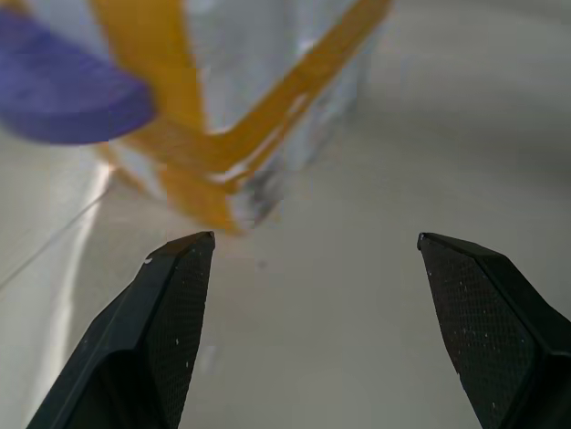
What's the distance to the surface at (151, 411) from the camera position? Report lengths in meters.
Estimated at 0.062 m.

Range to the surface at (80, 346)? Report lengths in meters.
Depth: 0.059 m.

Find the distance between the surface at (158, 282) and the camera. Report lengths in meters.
I'd say 0.069 m.

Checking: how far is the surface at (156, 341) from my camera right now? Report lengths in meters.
Estimated at 0.062 m.

